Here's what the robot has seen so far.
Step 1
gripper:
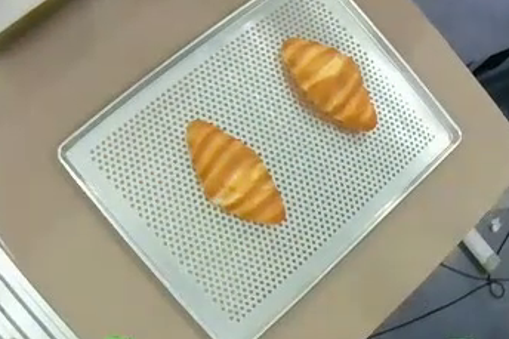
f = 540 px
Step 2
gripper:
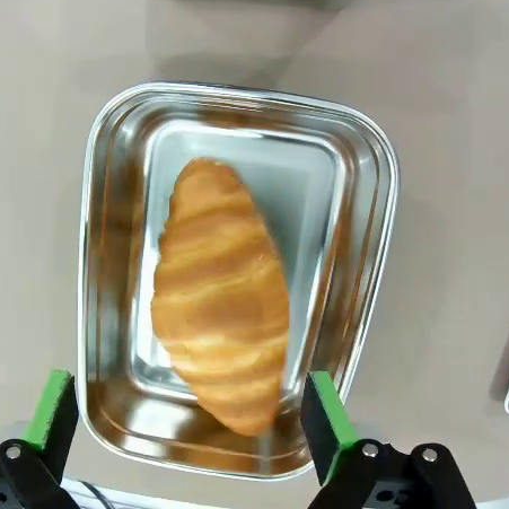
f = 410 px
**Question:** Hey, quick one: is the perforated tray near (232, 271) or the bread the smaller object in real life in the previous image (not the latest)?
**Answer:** the bread

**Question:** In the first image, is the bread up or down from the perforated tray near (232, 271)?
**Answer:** up

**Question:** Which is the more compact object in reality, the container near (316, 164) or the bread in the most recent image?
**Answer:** the bread

